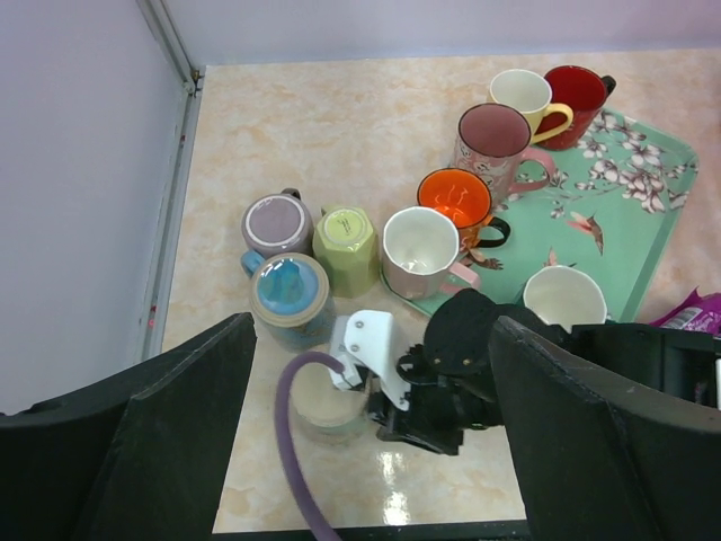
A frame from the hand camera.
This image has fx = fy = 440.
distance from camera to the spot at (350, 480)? 48.3 cm.
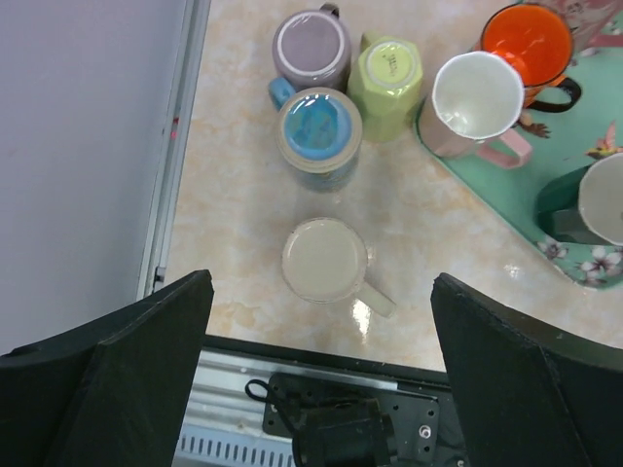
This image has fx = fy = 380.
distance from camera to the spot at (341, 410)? 33.6 cm.
